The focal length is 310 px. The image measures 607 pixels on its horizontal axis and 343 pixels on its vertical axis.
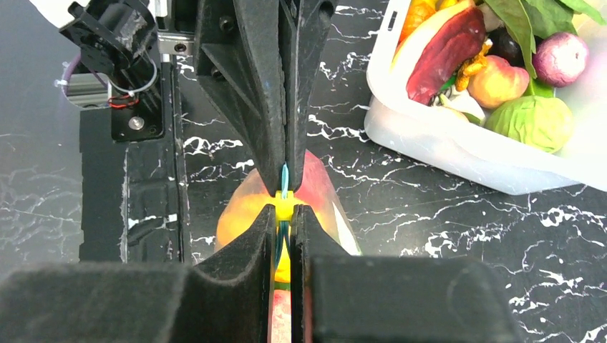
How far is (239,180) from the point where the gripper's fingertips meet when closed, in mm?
290

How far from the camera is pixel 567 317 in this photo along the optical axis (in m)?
0.417

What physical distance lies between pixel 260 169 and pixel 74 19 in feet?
0.989

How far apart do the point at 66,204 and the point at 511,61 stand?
0.659 m

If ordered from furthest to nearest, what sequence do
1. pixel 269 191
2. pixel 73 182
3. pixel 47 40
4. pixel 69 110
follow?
pixel 47 40 > pixel 69 110 > pixel 73 182 > pixel 269 191

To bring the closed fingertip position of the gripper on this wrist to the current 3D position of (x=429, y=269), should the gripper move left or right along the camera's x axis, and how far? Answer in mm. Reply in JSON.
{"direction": "right", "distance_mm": 22}

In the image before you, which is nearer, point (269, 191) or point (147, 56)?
point (269, 191)

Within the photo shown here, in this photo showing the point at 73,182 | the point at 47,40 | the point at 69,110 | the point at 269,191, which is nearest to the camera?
the point at 269,191

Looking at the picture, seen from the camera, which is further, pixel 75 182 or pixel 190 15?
pixel 75 182

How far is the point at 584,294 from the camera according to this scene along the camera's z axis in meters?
0.429

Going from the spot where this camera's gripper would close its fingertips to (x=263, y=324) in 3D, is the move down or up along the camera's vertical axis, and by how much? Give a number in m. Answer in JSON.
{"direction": "down", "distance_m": 0.023}

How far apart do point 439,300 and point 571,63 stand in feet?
1.841

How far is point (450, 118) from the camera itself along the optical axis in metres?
0.320

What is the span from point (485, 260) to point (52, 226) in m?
0.573

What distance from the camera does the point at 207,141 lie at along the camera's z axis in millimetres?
440

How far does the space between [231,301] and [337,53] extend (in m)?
0.513

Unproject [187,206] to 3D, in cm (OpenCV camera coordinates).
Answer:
(-15.4, 4.3, 41.1)

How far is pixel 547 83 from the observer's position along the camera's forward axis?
0.451 m

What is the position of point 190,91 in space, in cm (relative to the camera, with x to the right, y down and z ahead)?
(-17.0, -12.5, 46.1)

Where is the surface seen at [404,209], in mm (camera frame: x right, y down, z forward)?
(142, 50, 439)

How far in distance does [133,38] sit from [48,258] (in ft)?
0.929

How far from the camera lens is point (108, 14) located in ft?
1.058

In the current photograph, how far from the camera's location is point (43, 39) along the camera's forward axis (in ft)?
1.520

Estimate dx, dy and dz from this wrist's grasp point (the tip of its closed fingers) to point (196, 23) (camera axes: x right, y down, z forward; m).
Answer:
(-0.044, -0.091, 0.002)

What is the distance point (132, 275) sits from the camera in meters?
0.033

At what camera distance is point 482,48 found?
0.451 metres

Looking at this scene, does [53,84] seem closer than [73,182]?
No
